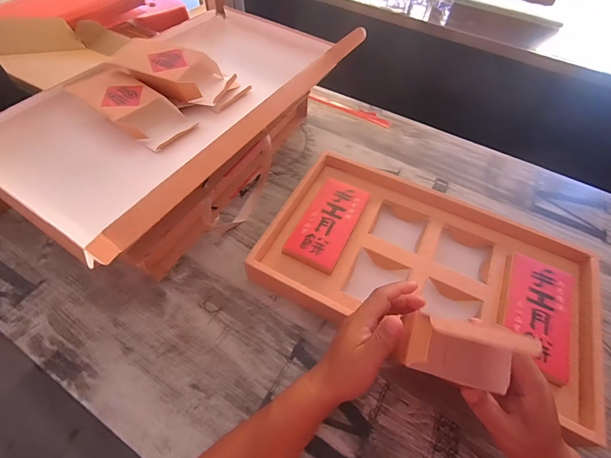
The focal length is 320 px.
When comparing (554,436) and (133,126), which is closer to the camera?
(554,436)

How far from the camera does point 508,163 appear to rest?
69.2 centimetres

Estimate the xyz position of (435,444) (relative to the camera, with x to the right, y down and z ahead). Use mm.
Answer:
(163, 269, 419)

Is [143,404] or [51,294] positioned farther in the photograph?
[51,294]

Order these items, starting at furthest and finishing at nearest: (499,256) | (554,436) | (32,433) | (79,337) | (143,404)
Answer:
(32,433) → (499,256) → (79,337) → (143,404) → (554,436)

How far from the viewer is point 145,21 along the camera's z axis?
1566mm

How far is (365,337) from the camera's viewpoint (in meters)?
0.344

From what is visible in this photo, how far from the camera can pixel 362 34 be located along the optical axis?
543 millimetres

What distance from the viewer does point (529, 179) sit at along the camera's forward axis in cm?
67.5

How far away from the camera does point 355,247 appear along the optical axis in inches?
20.81

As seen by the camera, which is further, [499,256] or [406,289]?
[499,256]

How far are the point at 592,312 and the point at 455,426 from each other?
0.835ft

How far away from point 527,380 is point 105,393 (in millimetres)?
498

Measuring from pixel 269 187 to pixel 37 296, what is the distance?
0.412 m

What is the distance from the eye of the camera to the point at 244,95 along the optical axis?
1.895ft

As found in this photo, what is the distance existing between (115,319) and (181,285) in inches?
3.98

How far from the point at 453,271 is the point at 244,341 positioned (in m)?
0.346

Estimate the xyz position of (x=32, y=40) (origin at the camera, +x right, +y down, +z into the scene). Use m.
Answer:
(-0.703, -0.486, 0.810)

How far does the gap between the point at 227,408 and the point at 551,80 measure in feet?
3.716

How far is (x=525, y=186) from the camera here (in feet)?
2.185

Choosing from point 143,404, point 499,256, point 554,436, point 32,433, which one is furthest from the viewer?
point 32,433

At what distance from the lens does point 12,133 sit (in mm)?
479

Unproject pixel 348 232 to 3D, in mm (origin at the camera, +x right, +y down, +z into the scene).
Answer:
(71, 4, 536)
